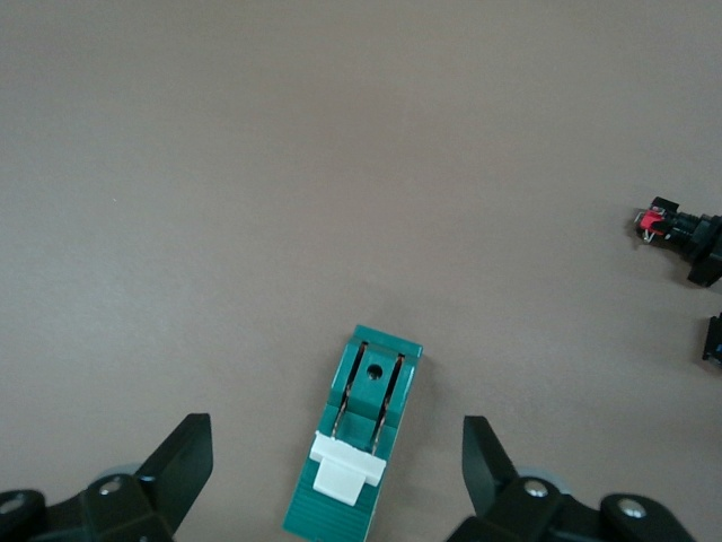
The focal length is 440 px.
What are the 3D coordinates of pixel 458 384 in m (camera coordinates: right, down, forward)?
(0.060, 0.069, 0.280)

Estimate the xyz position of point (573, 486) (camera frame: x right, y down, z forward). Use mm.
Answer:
(123, 124, 256)

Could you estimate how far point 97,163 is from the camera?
352 mm

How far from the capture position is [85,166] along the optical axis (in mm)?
351

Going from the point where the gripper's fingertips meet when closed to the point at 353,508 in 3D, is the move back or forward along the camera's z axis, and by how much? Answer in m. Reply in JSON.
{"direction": "forward", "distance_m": 0.063}

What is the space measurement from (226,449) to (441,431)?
0.435 feet

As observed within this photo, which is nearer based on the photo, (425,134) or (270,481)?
(270,481)

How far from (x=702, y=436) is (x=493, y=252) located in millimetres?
169

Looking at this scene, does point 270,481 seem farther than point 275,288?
No

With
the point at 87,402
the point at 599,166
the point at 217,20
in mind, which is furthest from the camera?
the point at 217,20

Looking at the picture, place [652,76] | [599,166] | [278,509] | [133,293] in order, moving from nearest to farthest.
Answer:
[278,509] < [133,293] < [599,166] < [652,76]

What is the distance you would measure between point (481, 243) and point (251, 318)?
0.563 feet

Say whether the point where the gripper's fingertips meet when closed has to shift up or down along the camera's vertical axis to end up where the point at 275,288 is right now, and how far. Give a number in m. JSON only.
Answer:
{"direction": "up", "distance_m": 0.053}

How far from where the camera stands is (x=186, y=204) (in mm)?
335

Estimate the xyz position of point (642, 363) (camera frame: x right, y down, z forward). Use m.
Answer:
(0.181, 0.057, 0.282)

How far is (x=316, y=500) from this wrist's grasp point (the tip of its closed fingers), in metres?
0.088

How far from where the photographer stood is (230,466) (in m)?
0.263

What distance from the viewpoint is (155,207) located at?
335 mm

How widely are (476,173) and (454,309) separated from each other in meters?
0.115

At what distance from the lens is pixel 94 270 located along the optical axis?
0.315 meters

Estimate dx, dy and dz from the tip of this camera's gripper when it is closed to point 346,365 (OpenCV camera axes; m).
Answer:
(0.001, -0.014, 0.074)

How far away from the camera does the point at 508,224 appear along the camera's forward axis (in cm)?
32.3

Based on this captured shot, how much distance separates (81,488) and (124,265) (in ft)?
0.478

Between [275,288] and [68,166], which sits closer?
[275,288]

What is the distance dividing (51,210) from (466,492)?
0.360 m

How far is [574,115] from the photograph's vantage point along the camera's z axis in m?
0.361

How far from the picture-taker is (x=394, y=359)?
0.240m
